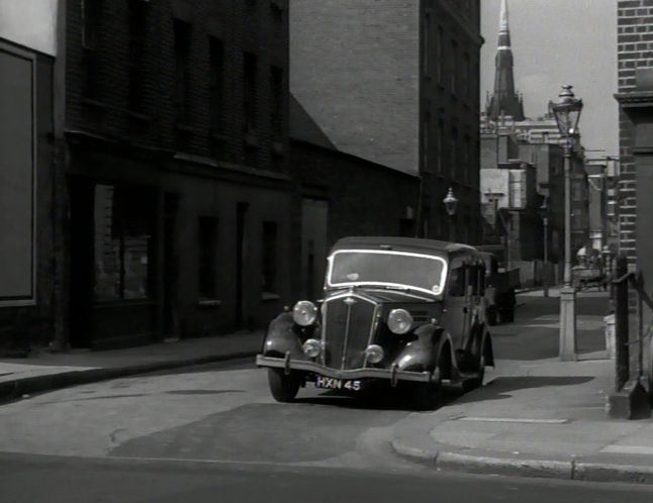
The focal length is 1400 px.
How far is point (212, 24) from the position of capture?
1235 inches

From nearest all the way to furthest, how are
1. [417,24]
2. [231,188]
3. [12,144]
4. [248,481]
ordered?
[248,481], [12,144], [231,188], [417,24]

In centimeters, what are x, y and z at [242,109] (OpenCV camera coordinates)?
(-200, -337, 3328)

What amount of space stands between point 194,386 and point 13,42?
22.7ft

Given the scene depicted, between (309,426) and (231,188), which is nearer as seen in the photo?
(309,426)

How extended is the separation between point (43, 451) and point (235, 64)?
21612 millimetres

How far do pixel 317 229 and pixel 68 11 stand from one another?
16275 millimetres

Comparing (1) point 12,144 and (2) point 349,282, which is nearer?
(2) point 349,282

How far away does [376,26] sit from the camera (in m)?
48.6

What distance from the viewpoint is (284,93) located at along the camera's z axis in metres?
36.4

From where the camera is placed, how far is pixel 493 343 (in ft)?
102

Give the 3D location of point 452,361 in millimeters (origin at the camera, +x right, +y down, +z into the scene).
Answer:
(1491, 1299, 16641)

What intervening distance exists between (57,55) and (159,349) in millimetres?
5661

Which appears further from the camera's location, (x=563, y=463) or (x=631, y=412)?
(x=631, y=412)

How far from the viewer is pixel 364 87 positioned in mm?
48781

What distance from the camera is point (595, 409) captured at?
15.2 meters

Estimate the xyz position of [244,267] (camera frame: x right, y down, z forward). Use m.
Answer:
(-1.95, 0.37, 33.28)

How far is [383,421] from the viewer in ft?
48.6

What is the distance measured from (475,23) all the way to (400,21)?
1150cm

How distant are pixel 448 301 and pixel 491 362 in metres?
2.81

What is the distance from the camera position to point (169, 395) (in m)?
17.3

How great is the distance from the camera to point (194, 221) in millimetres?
30203

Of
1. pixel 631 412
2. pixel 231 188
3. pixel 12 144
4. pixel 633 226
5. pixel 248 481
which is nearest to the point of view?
pixel 248 481
